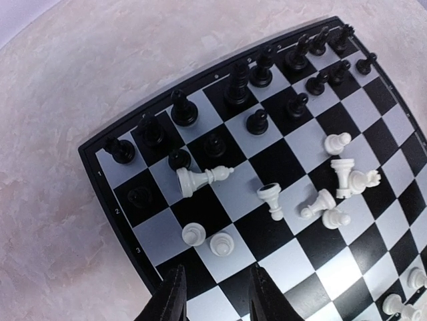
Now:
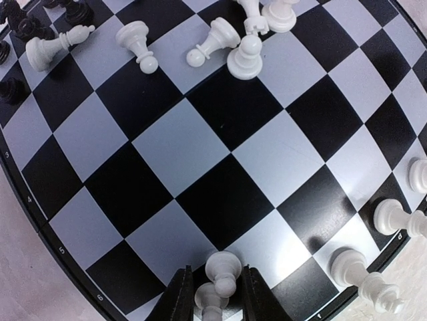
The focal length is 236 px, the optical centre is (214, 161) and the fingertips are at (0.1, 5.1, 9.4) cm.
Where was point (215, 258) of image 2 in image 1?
out of view
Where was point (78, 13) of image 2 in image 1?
[219, 152]
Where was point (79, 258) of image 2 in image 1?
out of view
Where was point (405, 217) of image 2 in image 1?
[400, 306]
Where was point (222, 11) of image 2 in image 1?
[322, 172]
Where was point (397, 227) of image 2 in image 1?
[395, 311]
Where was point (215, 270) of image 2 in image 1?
out of view
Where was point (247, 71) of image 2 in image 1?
[334, 226]
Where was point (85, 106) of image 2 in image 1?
[224, 233]
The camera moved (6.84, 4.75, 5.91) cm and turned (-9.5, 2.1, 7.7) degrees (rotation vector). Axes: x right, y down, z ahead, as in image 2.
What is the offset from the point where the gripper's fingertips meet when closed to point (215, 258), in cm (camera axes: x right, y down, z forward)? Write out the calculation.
Match in image 1: out of view, so can't triangulate
Depth by eye ≈ 9.5 cm
Right of the camera ≈ 0.1 cm
Down from the camera ≈ 4.2 cm
Offset = (right, down, depth) - fingertips = (0.1, 4.2, 9.5) - (0.1, 5.1, 9.4) = (0.0, -0.9, 0.1) cm
Between the fingers? yes
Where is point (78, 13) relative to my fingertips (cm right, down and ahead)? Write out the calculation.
Match in image 1: (219, 152)
Lens distortion: too large to triangulate
Depth by eye ≈ 9.5 cm
Right of the camera ≈ -7.3 cm
Down from the camera ≈ -8.0 cm
Offset = (right, down, depth) - fingertips = (-7.3, -8.0, 9.5) - (0.1, 5.1, 9.4) = (-7.4, -13.1, 0.1) cm
Between the fingers? no
